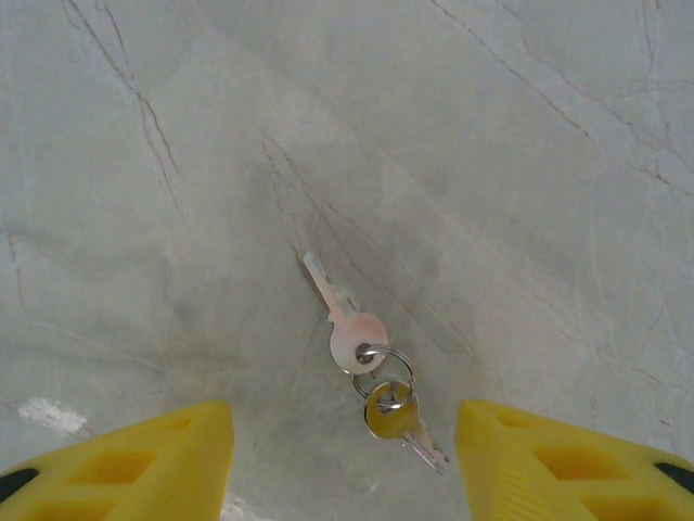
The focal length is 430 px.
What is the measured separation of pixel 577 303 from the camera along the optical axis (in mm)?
102

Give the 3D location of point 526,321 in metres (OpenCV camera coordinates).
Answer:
(0.045, 0.014, 0.102)

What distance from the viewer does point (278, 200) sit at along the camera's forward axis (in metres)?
0.094

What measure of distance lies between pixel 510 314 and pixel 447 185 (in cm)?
3.5

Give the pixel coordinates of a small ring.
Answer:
(383,368)

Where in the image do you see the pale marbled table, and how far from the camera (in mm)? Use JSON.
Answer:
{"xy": [522, 163], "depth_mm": 96}

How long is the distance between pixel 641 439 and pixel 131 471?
0.394 feet

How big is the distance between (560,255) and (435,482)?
0.064 meters

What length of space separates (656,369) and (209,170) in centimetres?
11.9

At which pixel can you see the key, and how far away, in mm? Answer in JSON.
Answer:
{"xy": [345, 320], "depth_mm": 100}

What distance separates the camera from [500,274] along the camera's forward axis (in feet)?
0.328

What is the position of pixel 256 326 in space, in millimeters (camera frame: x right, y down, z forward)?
(-20, 15, 98)

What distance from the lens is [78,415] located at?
0.099 metres

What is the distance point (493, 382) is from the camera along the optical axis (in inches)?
4.11

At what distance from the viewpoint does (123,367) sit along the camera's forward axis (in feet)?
0.322

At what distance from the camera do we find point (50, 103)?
3.48 inches

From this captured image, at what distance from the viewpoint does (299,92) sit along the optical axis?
91 mm
